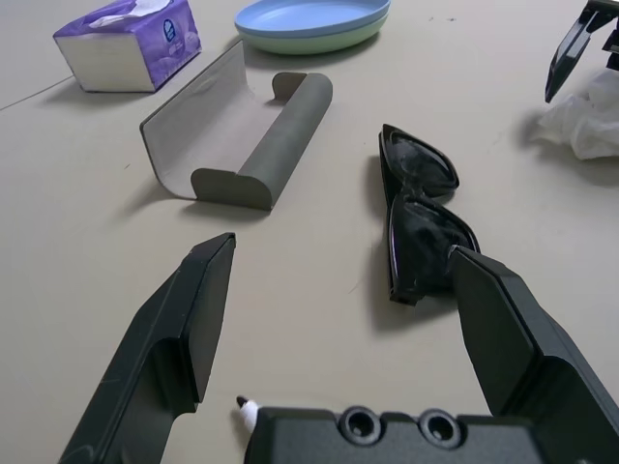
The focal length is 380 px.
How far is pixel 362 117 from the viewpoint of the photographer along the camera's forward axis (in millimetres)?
316

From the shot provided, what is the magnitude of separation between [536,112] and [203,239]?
27.2 centimetres

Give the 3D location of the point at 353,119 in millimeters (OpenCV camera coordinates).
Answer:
(37, -97, 315)

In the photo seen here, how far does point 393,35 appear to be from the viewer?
44.4cm

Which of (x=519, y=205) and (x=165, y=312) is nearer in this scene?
(x=165, y=312)

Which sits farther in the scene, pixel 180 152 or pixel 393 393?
pixel 180 152

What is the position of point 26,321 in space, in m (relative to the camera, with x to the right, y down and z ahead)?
(-0.150, 0.045, 0.200)

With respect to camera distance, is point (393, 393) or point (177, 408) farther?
point (393, 393)

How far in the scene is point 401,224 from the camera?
0.198 meters

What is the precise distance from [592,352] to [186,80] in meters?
0.413

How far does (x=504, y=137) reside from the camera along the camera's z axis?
0.910 ft

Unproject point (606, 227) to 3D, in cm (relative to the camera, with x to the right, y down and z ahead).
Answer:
(16.6, -0.5, 20.9)

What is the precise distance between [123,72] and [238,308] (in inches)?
12.40

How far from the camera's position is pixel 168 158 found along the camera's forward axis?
25.8cm

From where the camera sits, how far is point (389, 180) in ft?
0.769

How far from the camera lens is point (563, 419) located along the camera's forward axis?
7.5 cm

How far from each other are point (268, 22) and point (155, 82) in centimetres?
17.4

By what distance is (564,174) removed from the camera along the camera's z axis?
24.3cm

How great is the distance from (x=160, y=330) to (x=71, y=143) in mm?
329

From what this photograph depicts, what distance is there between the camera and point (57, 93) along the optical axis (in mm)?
421

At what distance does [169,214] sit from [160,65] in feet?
0.723

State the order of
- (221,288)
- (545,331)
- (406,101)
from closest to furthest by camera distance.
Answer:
(545,331)
(221,288)
(406,101)

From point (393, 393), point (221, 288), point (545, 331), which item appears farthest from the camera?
point (393, 393)
